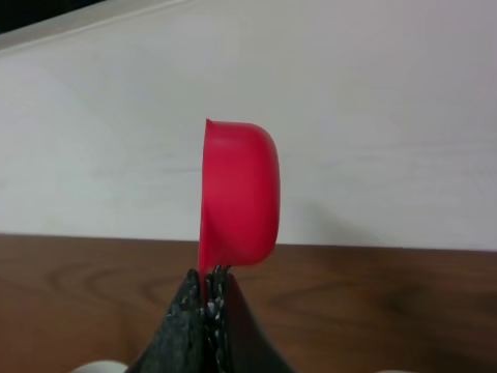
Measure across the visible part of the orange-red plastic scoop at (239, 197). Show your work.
True size ≈ 4.4 cm
Endpoints: (237, 266), (243, 123)
Apparent size = √((243 - 237)² + (266 - 123)²) = 143 px
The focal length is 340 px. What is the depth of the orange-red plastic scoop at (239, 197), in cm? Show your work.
Distance = focal length × true size / apparent size = 340 × 4.4 / 143 = 10.5 cm
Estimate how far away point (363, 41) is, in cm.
33.8
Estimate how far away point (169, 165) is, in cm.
50.4
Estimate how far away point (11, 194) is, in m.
0.674
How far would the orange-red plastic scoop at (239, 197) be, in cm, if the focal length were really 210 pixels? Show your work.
Distance = focal length × true size / apparent size = 210 × 4.4 / 143 = 6.5 cm
